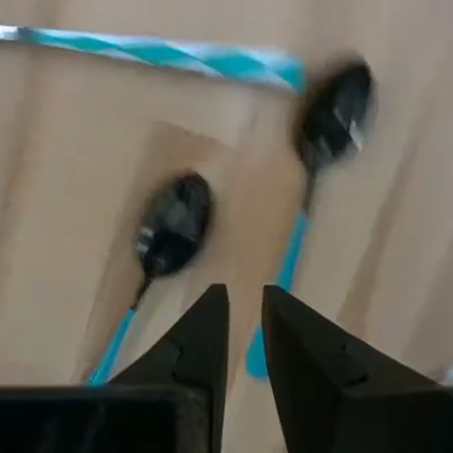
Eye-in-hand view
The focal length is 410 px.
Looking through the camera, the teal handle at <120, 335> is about 219 mm away.
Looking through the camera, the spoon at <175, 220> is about 202 mm away.
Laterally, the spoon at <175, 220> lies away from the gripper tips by 27 mm to the left.
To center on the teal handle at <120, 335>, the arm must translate left.
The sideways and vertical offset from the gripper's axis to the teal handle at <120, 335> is 58 mm to the left and 73 mm down.
